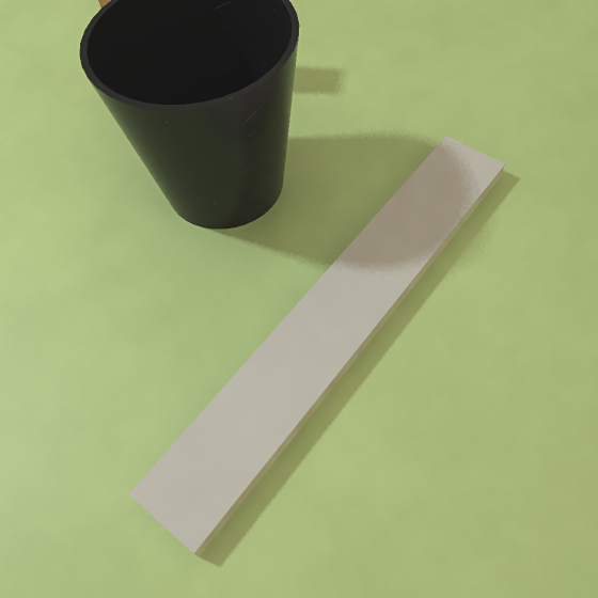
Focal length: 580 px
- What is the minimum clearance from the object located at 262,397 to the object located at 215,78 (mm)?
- 49 millimeters
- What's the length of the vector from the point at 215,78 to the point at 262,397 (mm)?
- 166 millimeters
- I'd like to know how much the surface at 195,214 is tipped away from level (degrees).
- 81°
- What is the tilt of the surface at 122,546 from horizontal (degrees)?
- 0°
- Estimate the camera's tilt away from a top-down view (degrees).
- 31°
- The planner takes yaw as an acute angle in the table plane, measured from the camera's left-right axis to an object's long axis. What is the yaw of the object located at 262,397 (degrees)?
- 52°
